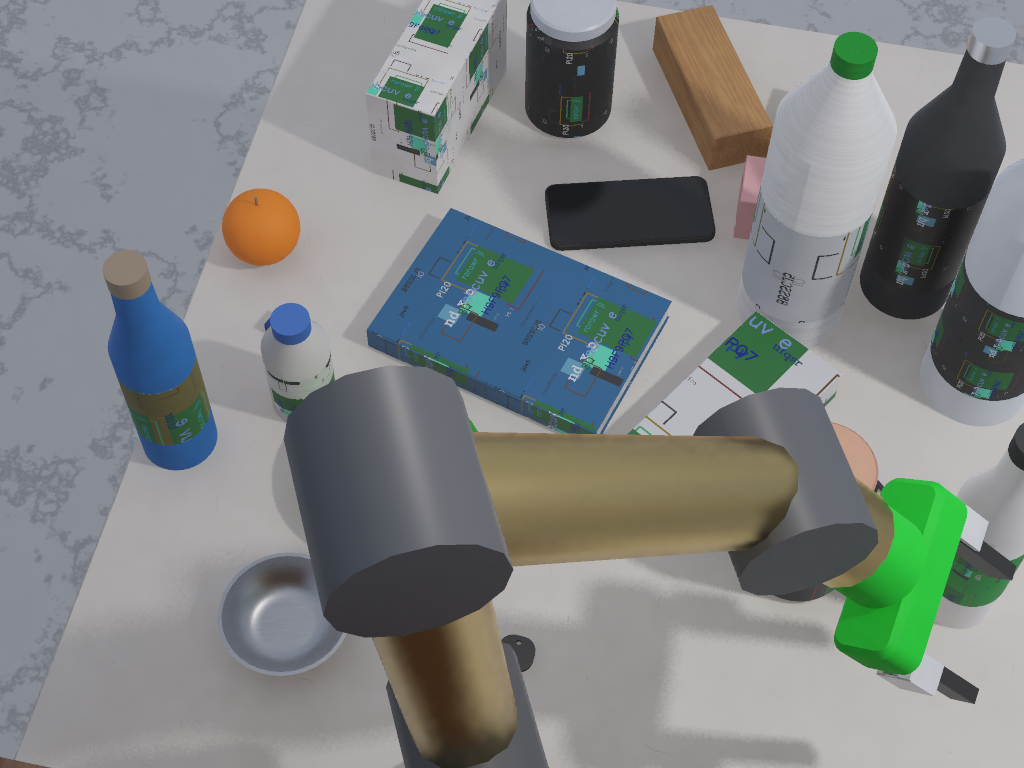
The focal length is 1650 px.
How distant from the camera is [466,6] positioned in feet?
4.69

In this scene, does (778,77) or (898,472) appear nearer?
(898,472)

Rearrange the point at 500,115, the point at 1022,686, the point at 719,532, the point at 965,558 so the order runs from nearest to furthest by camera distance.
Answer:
the point at 719,532
the point at 965,558
the point at 1022,686
the point at 500,115

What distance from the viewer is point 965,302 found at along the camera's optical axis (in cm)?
123.2

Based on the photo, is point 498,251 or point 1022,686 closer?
point 1022,686

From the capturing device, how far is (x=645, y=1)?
2753 millimetres

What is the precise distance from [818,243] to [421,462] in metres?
0.63

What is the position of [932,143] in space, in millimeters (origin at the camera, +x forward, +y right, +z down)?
(1224, 313, -179)

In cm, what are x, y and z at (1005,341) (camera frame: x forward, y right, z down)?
(122.8, 36.8, -3.2)

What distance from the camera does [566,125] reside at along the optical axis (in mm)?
1467

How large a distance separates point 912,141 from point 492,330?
1.192ft

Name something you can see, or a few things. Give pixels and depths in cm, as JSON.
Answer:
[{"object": "phone", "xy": [629, 213], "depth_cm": 143.3}]

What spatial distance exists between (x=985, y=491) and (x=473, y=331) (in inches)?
17.31

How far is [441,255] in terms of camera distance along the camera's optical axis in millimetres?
1389

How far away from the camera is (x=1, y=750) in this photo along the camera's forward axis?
2.06 m

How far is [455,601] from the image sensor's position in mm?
716

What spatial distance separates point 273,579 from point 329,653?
83 millimetres

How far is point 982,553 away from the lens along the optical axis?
1063 millimetres
